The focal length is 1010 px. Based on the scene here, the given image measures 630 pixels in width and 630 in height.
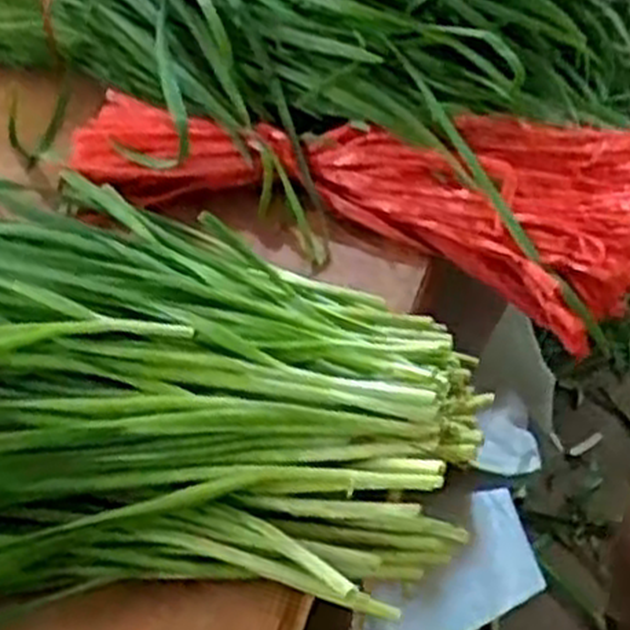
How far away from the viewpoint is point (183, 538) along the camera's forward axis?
1.299 feet

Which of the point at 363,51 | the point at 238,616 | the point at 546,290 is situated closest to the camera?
the point at 238,616

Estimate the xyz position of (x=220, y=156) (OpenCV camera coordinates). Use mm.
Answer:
(-53, -91, 582)

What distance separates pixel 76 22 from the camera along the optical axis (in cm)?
68.4

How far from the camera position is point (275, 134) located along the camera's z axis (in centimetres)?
57.4

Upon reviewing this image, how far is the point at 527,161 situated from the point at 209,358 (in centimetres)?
22.6

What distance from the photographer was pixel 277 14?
0.588m

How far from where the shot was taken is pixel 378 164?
21.57 inches

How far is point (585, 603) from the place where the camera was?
2.861 ft

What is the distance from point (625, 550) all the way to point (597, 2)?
31.6 centimetres

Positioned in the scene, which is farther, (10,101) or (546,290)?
(10,101)

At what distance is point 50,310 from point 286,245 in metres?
0.172

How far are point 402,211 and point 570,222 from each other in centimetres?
9.1

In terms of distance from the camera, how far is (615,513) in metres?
0.932

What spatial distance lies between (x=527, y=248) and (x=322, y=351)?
15.9 cm

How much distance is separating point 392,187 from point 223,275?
0.439 feet

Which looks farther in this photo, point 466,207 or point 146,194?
point 146,194

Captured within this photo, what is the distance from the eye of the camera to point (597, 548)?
36.12 inches

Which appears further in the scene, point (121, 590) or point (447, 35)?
point (447, 35)

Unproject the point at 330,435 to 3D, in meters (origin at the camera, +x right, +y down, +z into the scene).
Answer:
(0.006, 0.047, 0.392)

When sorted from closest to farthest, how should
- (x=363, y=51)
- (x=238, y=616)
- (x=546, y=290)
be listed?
(x=238, y=616) → (x=546, y=290) → (x=363, y=51)

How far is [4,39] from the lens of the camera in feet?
2.362

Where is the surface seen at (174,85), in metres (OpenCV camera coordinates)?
(-0.080, -0.131, 0.584)
